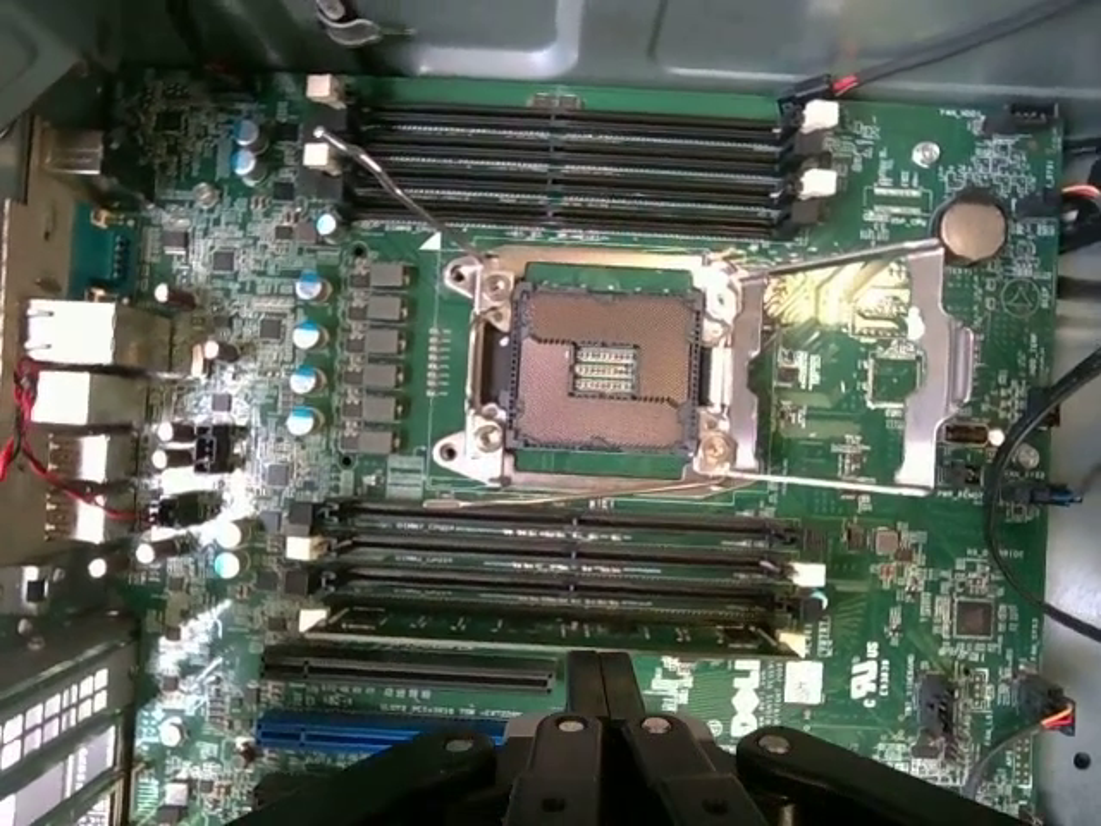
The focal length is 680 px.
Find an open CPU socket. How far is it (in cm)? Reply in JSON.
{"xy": [604, 370], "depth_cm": 21.3}
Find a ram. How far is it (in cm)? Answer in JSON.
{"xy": [518, 623], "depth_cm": 20.7}
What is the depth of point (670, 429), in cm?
21.1
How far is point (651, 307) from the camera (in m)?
0.21
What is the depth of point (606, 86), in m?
0.21
